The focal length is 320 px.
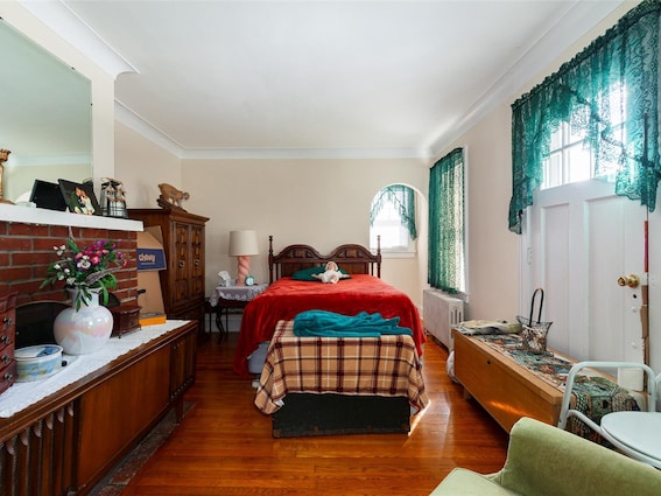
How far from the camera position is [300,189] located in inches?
189

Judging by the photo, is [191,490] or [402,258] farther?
[402,258]

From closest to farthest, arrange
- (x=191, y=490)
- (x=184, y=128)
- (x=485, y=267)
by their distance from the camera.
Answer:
1. (x=191, y=490)
2. (x=485, y=267)
3. (x=184, y=128)

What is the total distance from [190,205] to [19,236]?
3.34 m

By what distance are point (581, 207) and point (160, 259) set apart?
3.58m

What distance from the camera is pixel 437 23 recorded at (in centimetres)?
203

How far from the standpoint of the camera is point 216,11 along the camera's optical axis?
1.90 metres

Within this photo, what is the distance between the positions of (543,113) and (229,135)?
3.45 metres

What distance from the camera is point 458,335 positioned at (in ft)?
8.43

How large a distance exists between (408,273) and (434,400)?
3.13 m

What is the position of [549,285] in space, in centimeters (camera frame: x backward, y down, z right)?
(-232, 27, 158)

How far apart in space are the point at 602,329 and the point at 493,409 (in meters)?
0.79

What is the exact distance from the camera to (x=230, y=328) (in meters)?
4.69

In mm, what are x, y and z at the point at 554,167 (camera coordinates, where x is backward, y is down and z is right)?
(-2323, -582, 1618)

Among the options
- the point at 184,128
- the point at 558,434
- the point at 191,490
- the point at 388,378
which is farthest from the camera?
the point at 184,128

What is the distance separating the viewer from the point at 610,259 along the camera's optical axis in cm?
182

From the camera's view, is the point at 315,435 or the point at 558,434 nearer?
the point at 558,434

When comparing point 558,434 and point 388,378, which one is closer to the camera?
point 558,434

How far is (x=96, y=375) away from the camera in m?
1.32

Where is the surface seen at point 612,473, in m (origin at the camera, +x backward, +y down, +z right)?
(-0.90, 0.63, 0.79)

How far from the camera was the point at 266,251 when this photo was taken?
4792mm

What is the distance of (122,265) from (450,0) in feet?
8.54

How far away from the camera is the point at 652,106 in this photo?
149 cm
